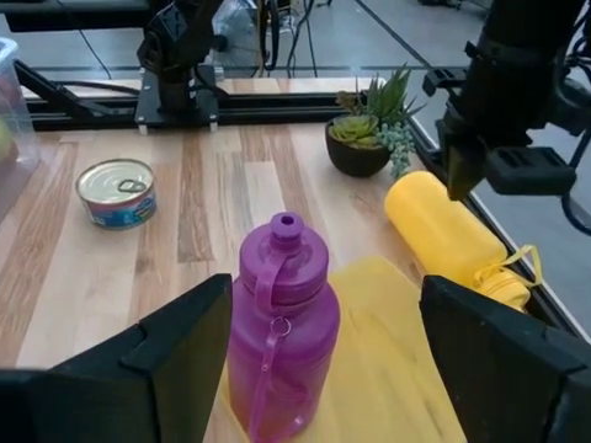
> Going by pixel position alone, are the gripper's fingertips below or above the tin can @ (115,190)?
Below.
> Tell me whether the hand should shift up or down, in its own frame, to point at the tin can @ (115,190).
Down.
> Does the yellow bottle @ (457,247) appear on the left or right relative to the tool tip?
Right.
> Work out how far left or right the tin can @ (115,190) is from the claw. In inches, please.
Left: 8.3 in.
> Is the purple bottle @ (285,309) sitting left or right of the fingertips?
Left.
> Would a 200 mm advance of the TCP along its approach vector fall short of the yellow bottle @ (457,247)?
Yes.
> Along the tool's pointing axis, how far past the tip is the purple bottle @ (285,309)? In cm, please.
Approx. 8.1 cm.
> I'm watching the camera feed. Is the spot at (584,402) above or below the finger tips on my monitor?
Below.
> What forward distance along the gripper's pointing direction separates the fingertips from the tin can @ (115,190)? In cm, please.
Approx. 34.5 cm.
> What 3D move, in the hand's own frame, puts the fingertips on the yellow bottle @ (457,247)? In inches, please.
Right: 6.2 in, down: 4.2 in, forward: 10.7 in.
